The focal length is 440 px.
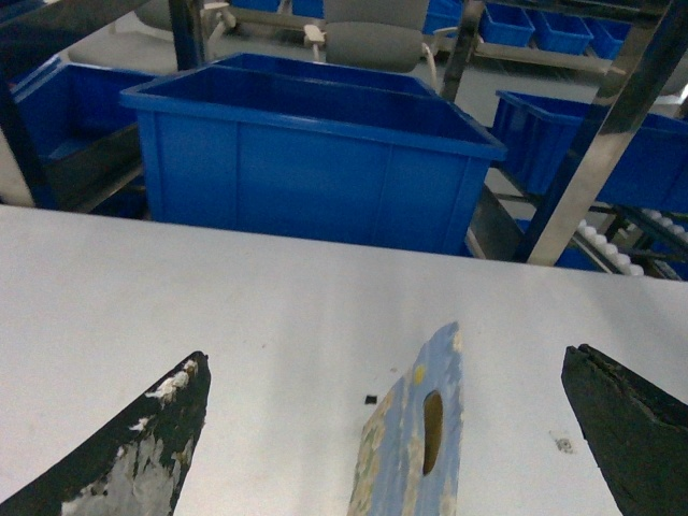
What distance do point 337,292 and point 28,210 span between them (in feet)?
1.237

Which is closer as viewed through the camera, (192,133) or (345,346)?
(345,346)

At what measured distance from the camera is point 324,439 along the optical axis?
1.125 feet

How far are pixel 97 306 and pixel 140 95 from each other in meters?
0.260

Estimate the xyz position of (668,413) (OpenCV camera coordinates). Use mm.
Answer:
(54, 25, 74)

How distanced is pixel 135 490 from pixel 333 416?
11.86 inches

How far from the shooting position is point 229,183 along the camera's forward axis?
0.565 meters

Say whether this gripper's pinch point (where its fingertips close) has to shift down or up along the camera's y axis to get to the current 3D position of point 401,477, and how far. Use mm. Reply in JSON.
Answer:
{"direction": "down", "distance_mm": 87}

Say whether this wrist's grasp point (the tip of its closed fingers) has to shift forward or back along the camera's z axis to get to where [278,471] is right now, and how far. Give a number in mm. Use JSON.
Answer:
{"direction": "forward", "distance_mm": 218}

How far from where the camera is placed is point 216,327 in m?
0.416

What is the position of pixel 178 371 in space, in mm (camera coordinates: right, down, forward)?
(-36, 21, 88)

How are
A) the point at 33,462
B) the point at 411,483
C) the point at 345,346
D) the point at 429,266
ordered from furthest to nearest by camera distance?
the point at 429,266
the point at 345,346
the point at 33,462
the point at 411,483

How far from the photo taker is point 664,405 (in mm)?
75

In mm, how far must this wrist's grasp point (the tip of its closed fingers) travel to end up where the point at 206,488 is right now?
269

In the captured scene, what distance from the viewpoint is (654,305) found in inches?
20.61

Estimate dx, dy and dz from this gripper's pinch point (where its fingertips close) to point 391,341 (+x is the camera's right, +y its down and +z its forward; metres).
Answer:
(0.026, 0.052, 0.330)

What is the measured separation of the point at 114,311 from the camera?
1.368 ft

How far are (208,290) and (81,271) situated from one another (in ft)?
0.443

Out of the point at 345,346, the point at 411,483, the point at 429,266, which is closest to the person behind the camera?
the point at 411,483

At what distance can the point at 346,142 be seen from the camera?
53.5 cm

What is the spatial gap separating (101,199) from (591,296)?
72.2 centimetres

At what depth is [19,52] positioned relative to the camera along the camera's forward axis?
0.581 metres

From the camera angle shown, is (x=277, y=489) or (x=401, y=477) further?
(x=277, y=489)

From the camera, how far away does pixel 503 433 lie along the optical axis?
1.200 feet

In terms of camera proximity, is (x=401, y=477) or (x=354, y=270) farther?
(x=354, y=270)

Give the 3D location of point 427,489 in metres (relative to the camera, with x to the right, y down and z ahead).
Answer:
(0.032, 0.102, 0.197)
